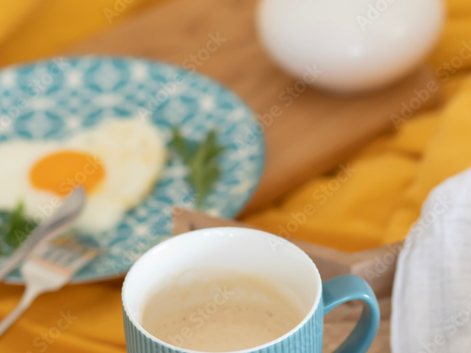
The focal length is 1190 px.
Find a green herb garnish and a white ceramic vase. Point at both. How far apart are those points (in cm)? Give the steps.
Green herb garnish: pixel (200, 162), depth ≈ 74.6 cm
White ceramic vase: pixel (351, 16), depth ≈ 75.3 cm
Offset across the image ≈ 13.3 cm
Depth offset = 75.3 - 74.6 = 0.7 cm
Straight-line distance = sqrt(offset across the image^2 + depth offset^2) = sqrt(13.3^2 + 0.7^2) = 13.3 cm
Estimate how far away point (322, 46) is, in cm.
75.8
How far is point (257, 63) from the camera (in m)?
0.834
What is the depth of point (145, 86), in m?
0.814
